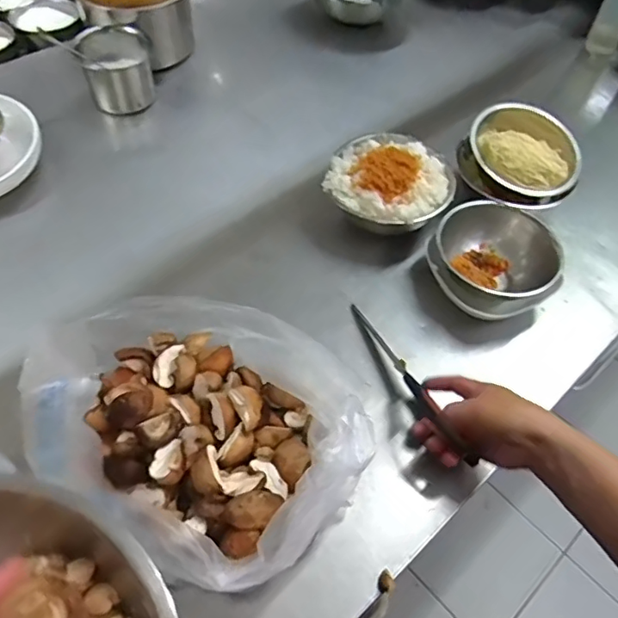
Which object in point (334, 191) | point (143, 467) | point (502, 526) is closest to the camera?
point (143, 467)

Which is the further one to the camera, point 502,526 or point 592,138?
point 502,526

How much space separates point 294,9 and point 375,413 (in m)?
0.81

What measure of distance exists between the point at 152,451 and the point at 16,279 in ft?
1.18

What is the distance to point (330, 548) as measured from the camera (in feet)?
1.78

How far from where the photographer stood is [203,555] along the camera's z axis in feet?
1.52

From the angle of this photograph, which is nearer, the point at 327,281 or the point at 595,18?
the point at 327,281

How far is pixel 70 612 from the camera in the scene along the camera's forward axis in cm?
31.7

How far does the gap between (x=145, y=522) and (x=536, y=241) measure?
1.887ft

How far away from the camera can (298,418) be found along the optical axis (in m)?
0.60

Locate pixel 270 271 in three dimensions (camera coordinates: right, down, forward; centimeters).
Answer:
(-5.1, -5.0, 75.6)

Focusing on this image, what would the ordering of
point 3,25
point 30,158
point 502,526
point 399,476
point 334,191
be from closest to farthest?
1. point 399,476
2. point 334,191
3. point 30,158
4. point 3,25
5. point 502,526

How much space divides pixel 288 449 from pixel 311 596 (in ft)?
0.44

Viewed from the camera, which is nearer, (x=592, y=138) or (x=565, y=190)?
(x=565, y=190)

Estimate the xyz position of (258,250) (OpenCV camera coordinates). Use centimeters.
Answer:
(-6.8, -7.9, 76.1)

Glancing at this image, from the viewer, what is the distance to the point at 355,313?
708mm

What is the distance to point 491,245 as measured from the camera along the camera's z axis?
0.75 metres

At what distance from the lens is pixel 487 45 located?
3.749ft

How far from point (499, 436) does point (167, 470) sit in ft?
1.00

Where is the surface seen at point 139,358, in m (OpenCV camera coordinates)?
(-0.188, 0.055, 0.630)

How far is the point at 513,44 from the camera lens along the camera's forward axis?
1.15 metres

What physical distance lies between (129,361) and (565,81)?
0.99m

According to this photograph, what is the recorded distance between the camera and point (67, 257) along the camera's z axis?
770 millimetres
